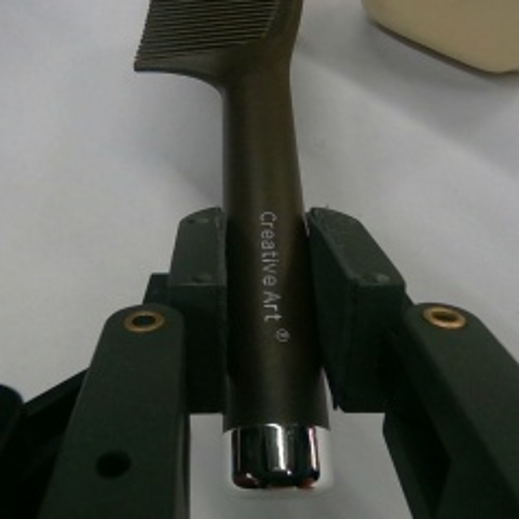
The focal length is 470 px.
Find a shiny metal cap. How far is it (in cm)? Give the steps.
Position in the image: (280, 453)
Edges: (230, 457), (327, 457)
Size in the image = 327 - 230 = 97 px
Physical size ≈ 1.5 cm
Depth = focal length · physical size / size in the image = 470 · 1.5 / 97 = 7.3 cm
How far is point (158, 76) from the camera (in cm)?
20.6
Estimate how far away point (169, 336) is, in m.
0.07
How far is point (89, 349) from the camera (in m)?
0.14
